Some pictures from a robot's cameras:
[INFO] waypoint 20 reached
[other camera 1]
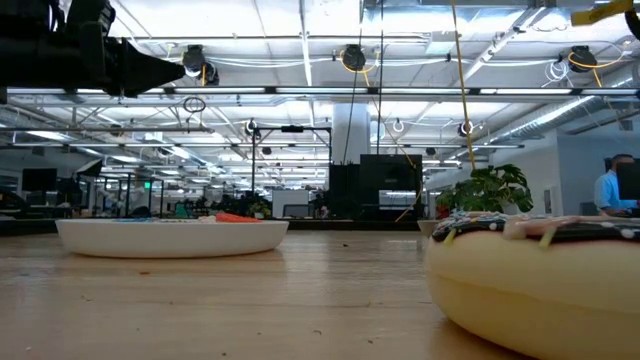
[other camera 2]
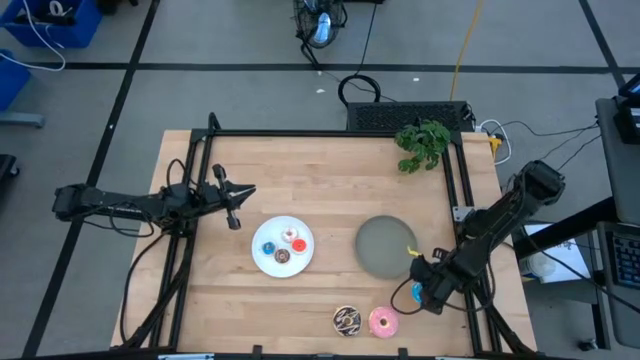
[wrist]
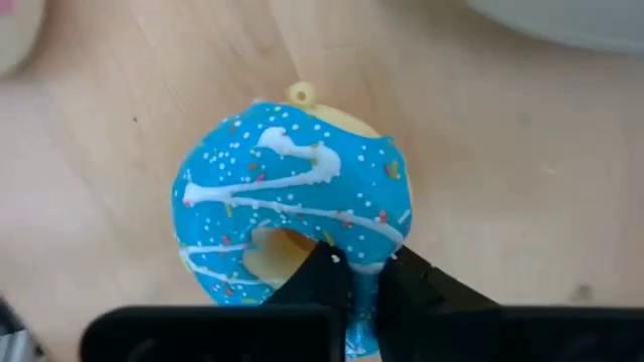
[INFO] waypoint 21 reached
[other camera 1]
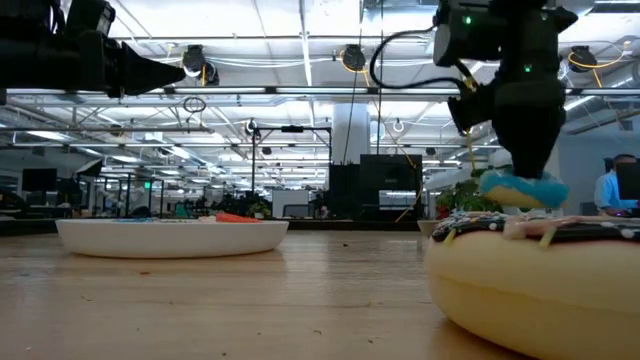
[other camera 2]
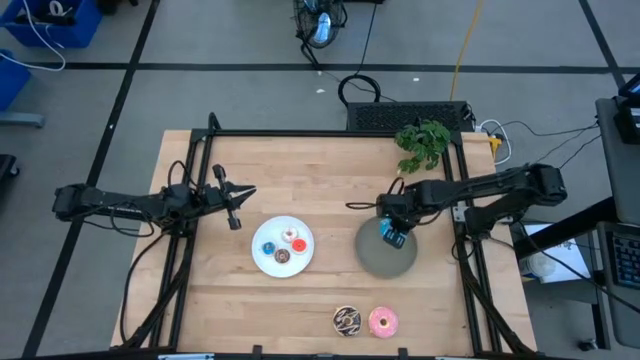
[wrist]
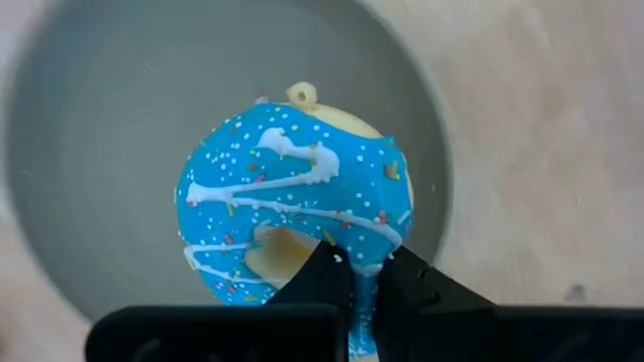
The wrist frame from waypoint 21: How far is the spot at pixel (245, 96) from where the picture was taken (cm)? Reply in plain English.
I'd estimate 15.0 centimetres.
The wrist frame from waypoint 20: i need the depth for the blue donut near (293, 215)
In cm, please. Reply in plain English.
Depth: 8.6 centimetres.
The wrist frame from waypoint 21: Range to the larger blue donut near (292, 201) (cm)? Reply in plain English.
I'd estimate 8.6 centimetres.
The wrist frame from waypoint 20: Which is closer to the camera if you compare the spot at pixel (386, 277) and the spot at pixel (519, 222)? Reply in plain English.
The spot at pixel (386, 277) is nearer the lens.
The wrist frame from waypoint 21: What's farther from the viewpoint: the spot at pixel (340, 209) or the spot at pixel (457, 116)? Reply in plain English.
The spot at pixel (457, 116) sits farther back.
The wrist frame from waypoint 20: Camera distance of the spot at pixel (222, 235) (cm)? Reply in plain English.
9.4 centimetres from the camera.
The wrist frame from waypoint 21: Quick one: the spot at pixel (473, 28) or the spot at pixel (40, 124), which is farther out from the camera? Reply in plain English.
The spot at pixel (40, 124) is the farther one.
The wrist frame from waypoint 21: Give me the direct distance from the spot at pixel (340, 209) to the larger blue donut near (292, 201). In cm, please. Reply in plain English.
It comes to 1.3 centimetres.
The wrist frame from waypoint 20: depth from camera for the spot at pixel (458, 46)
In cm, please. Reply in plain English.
It's 10.1 centimetres away.
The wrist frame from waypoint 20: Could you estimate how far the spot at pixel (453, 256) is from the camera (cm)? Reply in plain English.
About 12.4 centimetres from the camera.
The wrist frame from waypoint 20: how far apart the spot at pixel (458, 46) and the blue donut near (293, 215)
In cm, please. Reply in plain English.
Close to 7.3 centimetres.
